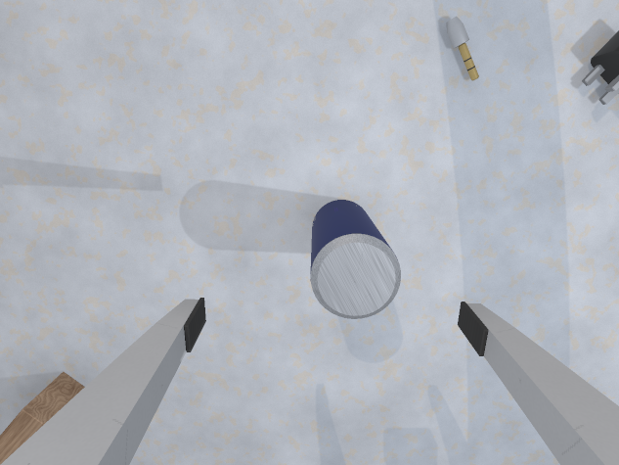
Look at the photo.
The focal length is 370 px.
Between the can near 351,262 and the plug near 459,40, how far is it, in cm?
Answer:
21.0
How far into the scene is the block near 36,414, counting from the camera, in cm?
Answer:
33.7
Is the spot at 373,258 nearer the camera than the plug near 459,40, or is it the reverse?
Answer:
spot at 373,258
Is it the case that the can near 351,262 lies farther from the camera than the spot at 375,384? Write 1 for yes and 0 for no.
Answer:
0
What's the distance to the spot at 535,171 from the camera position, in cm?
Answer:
33.1
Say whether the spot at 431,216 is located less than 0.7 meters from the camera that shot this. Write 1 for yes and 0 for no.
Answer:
1
